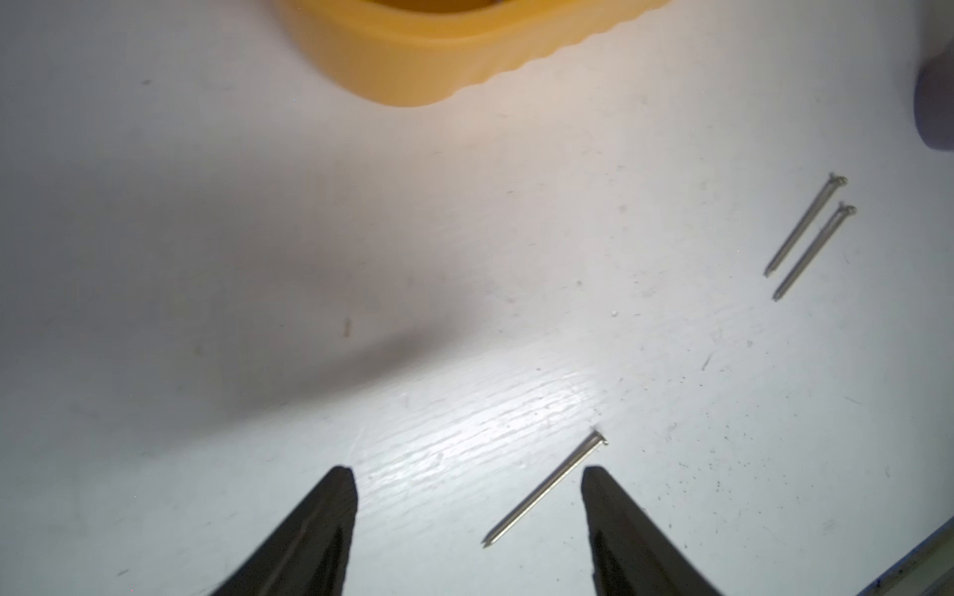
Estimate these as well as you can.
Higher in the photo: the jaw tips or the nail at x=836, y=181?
The nail at x=836, y=181 is higher in the photo.
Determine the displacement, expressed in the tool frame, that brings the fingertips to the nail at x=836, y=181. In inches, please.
Move the gripper 8.6 in right, 2.1 in up and 5.7 in forward.
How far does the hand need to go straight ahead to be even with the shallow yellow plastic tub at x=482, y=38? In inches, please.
About 1.2 in, forward only.
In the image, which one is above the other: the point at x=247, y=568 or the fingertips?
In the image, the fingertips are above the point at x=247, y=568.
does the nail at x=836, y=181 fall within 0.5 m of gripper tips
yes
